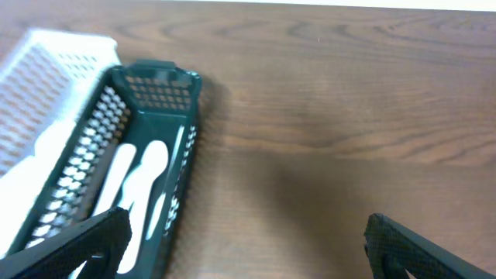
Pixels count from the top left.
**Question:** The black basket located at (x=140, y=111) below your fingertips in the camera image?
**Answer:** No.

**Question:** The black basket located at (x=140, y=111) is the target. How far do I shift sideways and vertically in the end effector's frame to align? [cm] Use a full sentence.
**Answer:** Move the gripper 16.1 cm to the left and 5.0 cm down.

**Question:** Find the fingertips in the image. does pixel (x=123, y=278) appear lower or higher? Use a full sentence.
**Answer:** Pixel (x=123, y=278) is lower in the image.

